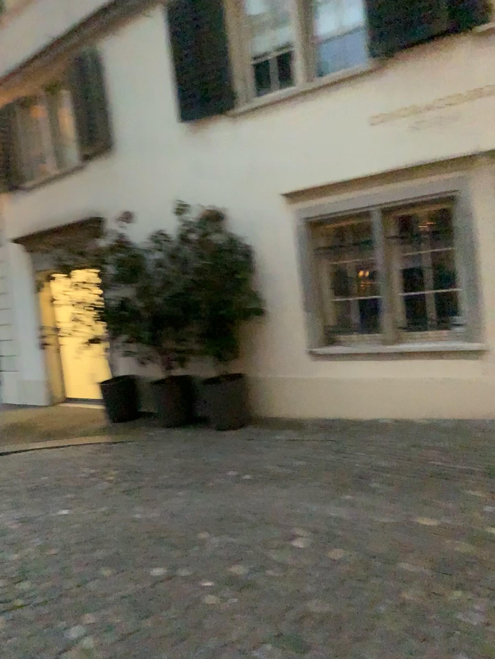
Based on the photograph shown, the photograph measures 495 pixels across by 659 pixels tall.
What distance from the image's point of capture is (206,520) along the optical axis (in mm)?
3463

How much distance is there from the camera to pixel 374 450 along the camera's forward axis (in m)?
4.48

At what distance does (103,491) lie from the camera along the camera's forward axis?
4.27 m

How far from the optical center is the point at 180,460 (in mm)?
4816

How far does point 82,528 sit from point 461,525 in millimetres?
2358

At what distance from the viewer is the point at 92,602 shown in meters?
2.65

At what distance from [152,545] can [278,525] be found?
75 centimetres

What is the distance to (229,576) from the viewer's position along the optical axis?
273 cm

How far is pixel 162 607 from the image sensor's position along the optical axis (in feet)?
8.28

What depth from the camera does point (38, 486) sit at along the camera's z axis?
15.1 ft

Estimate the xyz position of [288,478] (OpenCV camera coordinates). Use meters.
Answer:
(0.31, 1.15, 4.03)

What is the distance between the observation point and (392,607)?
7.58 feet

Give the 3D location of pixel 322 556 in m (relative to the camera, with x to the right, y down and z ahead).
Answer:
(0.39, 1.21, 2.82)

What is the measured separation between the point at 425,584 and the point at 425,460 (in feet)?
5.62

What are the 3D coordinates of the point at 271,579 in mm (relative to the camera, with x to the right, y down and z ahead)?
(118, 1251, 2660)
